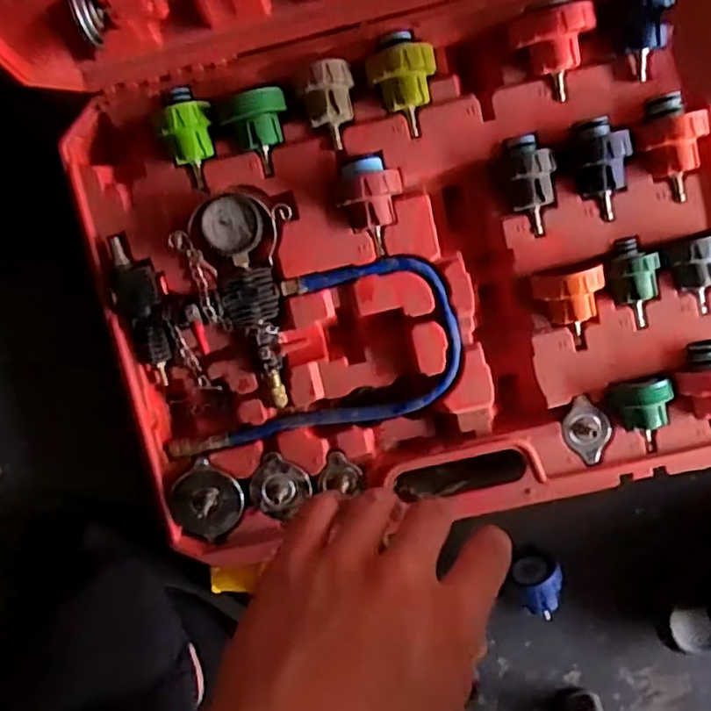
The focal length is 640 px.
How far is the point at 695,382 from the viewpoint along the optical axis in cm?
56.6

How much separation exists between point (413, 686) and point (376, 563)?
0.041 metres

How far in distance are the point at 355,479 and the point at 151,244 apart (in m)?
0.288

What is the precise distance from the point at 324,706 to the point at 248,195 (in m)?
0.469

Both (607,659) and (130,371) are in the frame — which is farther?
(607,659)

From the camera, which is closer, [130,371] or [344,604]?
[344,604]

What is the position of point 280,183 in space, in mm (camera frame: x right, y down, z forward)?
(-68, -156, 578)

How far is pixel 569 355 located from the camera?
57.8 cm

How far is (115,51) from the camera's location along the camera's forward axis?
0.540 m

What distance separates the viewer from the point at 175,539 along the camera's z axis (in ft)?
2.001

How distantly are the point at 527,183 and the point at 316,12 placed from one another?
231 millimetres

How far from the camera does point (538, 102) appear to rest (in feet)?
1.827

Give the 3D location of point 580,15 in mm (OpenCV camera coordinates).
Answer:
(184, -278, 519)

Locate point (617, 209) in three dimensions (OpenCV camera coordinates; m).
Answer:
(0.234, -0.130, 0.567)

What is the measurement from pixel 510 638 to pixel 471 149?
0.496 meters

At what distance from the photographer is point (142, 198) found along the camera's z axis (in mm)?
587

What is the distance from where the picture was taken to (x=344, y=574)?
0.734 feet

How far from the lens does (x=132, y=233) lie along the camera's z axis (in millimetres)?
584

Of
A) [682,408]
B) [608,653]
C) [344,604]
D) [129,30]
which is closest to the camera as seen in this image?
[344,604]

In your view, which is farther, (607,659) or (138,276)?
(607,659)

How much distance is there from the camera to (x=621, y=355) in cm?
57.9

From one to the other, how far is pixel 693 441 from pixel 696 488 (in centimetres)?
6.0

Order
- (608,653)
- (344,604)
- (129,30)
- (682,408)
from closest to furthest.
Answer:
1. (344,604)
2. (129,30)
3. (682,408)
4. (608,653)
